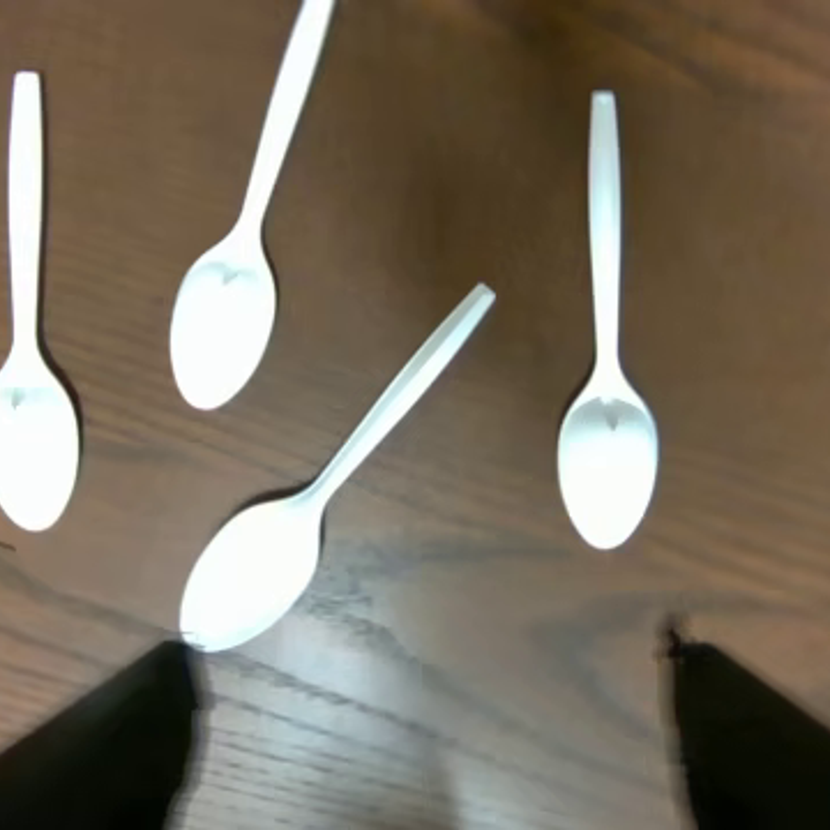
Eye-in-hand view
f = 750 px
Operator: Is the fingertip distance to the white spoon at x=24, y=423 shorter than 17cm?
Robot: No.
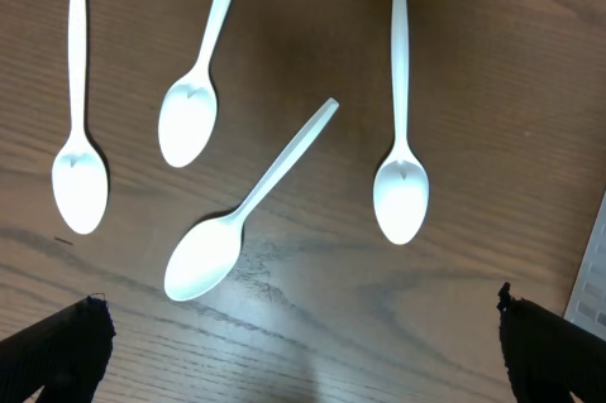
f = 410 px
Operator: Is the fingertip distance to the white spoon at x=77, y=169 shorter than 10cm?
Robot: No.
